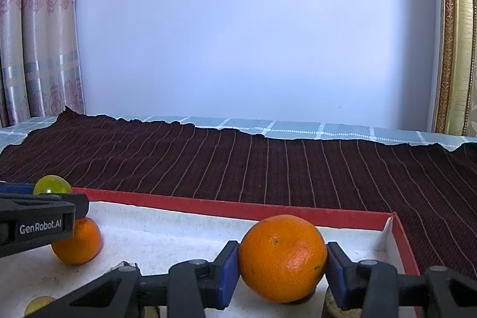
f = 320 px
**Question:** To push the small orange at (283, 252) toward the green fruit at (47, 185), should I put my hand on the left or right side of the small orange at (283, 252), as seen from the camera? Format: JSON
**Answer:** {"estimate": "right"}

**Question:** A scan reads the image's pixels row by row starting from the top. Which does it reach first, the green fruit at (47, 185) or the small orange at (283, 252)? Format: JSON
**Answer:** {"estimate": "the green fruit"}

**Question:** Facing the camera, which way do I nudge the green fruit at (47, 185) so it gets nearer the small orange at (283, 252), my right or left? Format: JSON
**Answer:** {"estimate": "left"}

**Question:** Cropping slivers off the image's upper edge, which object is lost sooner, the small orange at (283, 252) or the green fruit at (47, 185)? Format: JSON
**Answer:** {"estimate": "the green fruit"}

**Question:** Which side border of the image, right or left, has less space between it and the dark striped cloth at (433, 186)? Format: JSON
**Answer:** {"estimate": "right"}

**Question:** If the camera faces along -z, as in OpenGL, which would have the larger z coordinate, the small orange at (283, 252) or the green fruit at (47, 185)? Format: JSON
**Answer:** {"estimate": "the small orange"}

